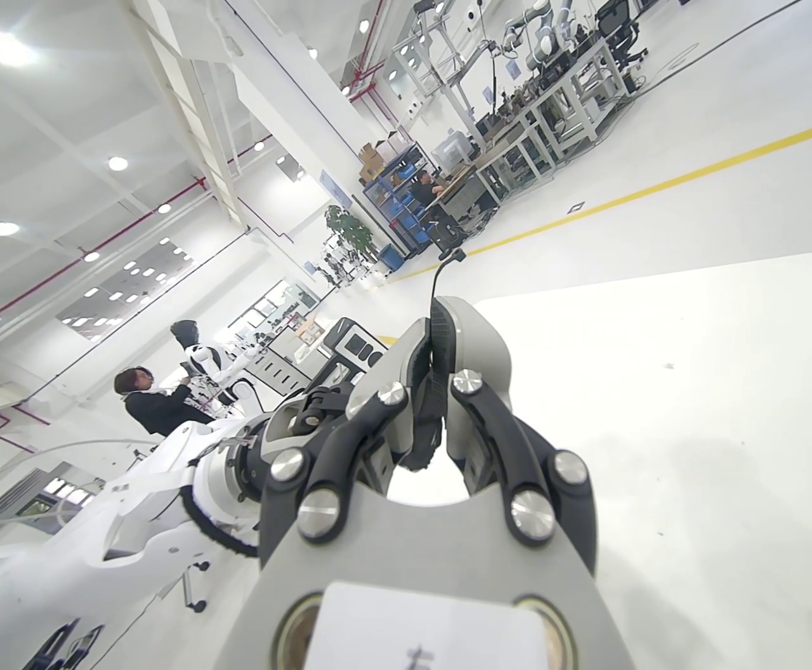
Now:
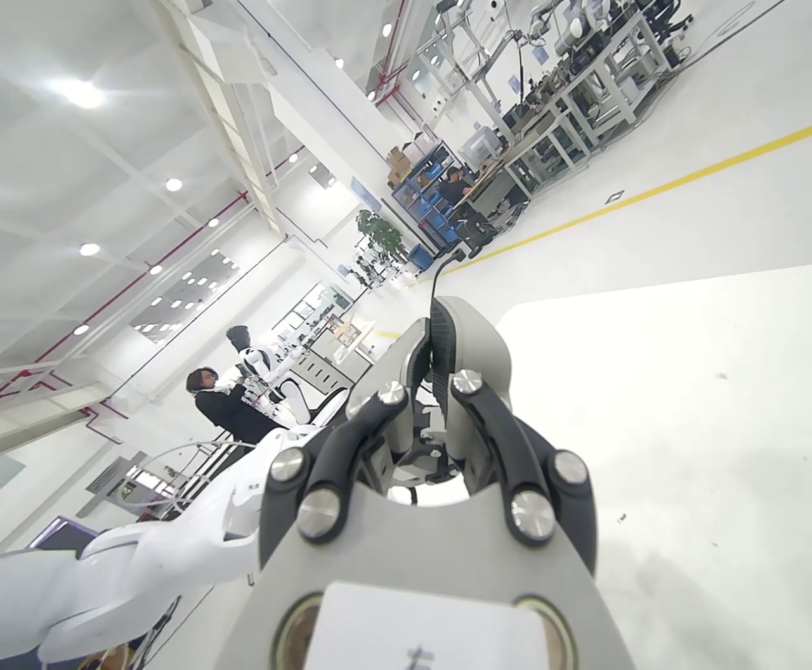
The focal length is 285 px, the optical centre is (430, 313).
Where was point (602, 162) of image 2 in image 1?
[566, 175]
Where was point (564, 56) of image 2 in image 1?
[535, 71]
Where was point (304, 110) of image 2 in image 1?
[272, 96]
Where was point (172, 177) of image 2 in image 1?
[116, 155]
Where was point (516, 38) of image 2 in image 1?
[490, 48]
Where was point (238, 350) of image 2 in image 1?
[184, 347]
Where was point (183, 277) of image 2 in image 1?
[125, 267]
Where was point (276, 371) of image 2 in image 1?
[227, 370]
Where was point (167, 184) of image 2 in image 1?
[110, 163]
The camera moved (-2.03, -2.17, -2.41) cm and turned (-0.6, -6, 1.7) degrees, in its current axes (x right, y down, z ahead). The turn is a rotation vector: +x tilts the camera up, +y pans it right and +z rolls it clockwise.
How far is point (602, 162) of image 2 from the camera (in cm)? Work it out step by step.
In image 1: (566, 175)
Lens distortion: small
With the camera's turn undone = (566, 175) rotated by (0.6, 6, -1.7) degrees = (601, 158)
Shift in y = 158 - 162 = -4 px, too small to triangulate
Estimated depth ~ 296.5 cm
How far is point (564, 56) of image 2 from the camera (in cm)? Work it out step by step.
In image 1: (535, 71)
Lens distortion: small
With the camera's turn undone = (535, 71) rotated by (0.6, 6, -1.7) degrees = (564, 51)
Shift in y = 51 - 56 = -5 px, too small to triangulate
Estimated depth ~ 308.5 cm
